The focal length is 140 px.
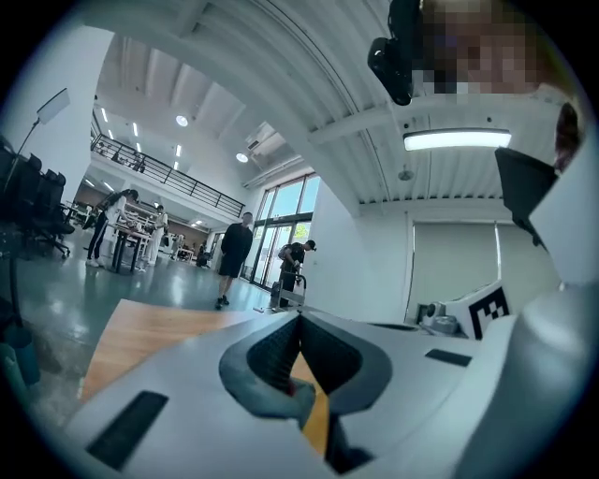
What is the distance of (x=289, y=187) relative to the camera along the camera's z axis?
5405 millimetres

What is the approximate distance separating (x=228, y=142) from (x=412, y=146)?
6.608m

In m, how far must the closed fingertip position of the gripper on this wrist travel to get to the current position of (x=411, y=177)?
2.035

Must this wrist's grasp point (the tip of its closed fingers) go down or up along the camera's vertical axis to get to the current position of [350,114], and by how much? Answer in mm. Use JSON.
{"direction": "up", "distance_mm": 1500}

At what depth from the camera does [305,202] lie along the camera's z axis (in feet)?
15.027

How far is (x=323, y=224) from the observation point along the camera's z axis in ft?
11.702

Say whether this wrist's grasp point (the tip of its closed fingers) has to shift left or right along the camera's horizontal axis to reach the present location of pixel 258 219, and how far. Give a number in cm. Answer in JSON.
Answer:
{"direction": "left", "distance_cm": 172.0}

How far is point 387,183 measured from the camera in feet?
6.973

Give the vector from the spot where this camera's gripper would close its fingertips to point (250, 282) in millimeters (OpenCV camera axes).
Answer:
(-1820, 1533, 5020)

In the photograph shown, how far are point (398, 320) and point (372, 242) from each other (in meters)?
1.536

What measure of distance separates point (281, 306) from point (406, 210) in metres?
3.070

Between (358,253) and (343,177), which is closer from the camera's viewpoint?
(343,177)

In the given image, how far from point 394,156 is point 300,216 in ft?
10.401

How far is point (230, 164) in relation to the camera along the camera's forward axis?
582.5 cm

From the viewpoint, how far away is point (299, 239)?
4.291m

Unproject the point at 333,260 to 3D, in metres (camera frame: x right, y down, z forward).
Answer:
(0.806, 0.447, 3.095)

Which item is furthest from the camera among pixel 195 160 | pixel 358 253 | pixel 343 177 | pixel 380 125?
pixel 195 160

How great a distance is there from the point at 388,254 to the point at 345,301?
1.244m

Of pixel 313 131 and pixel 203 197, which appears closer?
pixel 313 131

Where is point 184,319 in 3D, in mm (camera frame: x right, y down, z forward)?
(-671, 470, 640)

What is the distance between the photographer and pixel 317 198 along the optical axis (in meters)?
3.954

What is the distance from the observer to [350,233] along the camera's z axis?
119.93 inches

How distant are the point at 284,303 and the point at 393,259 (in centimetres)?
224.6

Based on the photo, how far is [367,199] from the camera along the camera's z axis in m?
2.769

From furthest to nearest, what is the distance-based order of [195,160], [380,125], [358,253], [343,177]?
[195,160] → [358,253] → [343,177] → [380,125]

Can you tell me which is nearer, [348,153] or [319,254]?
[348,153]

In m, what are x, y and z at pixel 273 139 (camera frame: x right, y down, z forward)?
(-0.860, -3.632, 4.398)
